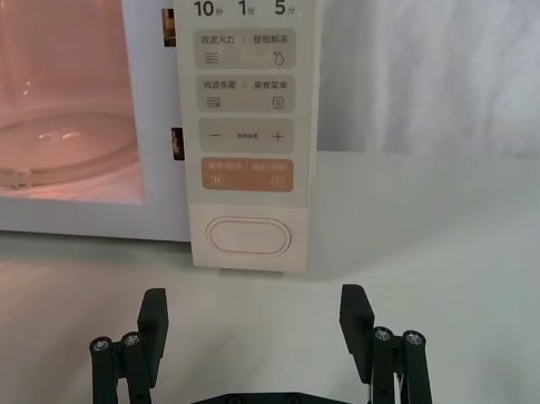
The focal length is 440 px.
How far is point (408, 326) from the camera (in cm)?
27.8
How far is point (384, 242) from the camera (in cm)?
36.3
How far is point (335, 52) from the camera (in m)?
0.579
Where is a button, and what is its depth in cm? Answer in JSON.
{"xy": [232, 234], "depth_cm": 30.0}
